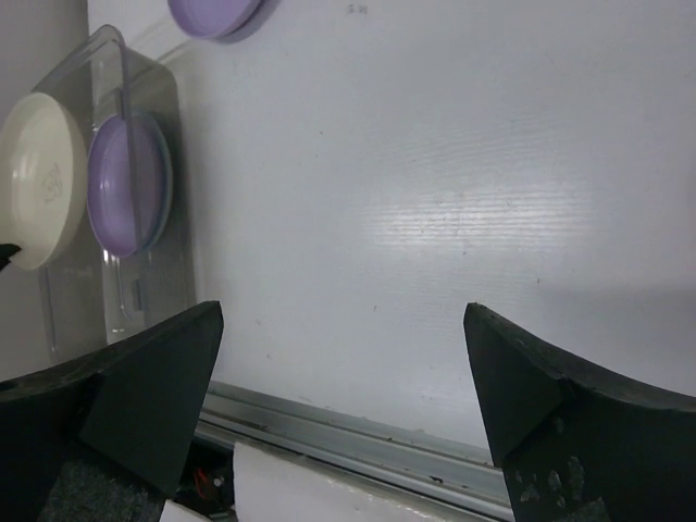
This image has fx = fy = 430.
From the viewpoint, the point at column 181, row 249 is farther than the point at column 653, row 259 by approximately 30.3 centimetres.
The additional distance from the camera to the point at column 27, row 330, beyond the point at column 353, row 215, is 28.4 centimetres.
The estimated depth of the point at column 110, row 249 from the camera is 55.2 centimetres.
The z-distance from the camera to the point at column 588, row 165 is 28.3 centimetres.
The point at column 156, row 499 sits 10.3 centimetres from the camera.
